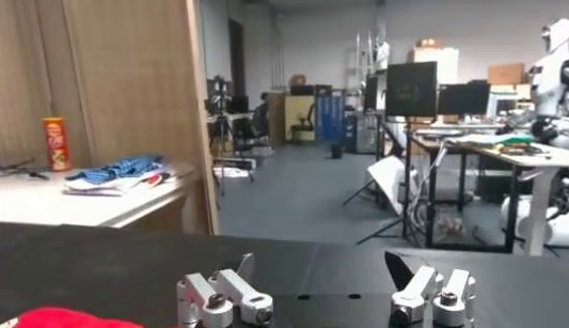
Prompt: Depth check: is the point at x=563, y=279 in front of the point at x=85, y=180 from the camera's point of view? Return a boolean.
Response: true

Prompt: Quick check: how far is the point at x=334, y=223 from the point at x=563, y=279? I need it in millimetres. Just the number.
Response: 2507

Prompt: How far is the point at x=174, y=183 from where the picture was taken? I need it in millimetres. Just the number.
Response: 1188

